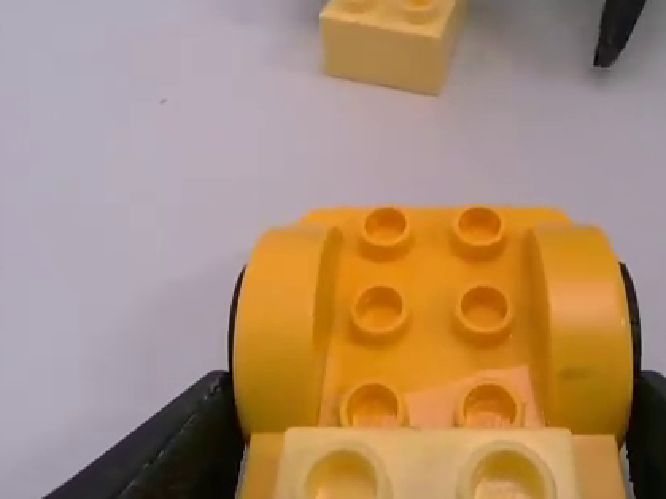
Self-check: in my camera frame, up or down to aim at the paler yellow block seen at x=394, y=15?
A) up
B) down
A
What is the depth value of the pale yellow block seen at x=453, y=495?
A) 1.4 inches
B) 0.8 inches
C) 2.5 inches
C
Exercise: find the lateral displacement from the fingertips to the pale yellow block seen at x=453, y=495.
Right by 0.1 inches
what's the forward distance to the paler yellow block seen at x=394, y=15 from the fingertips along the gripper's pointing direction
A) 2.3 inches
B) 3.6 inches
B
What's the left-right separation from the fingertips to the paler yellow block seen at x=394, y=15?
Left by 0.3 inches
